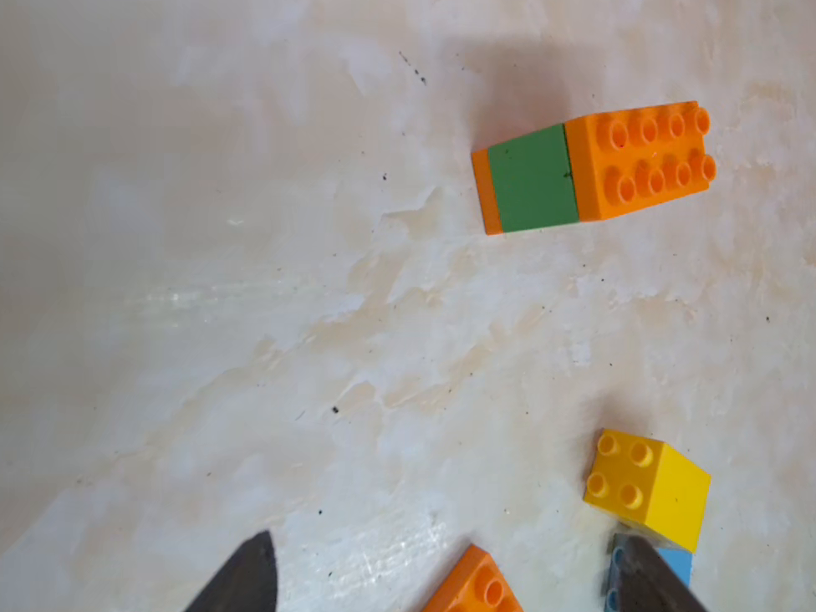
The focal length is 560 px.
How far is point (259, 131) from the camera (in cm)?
17.4
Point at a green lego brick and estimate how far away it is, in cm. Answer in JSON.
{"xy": [533, 185], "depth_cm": 19.8}
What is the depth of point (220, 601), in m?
0.08
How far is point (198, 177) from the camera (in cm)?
16.3
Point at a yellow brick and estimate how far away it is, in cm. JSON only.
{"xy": [645, 485], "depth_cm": 22.7}
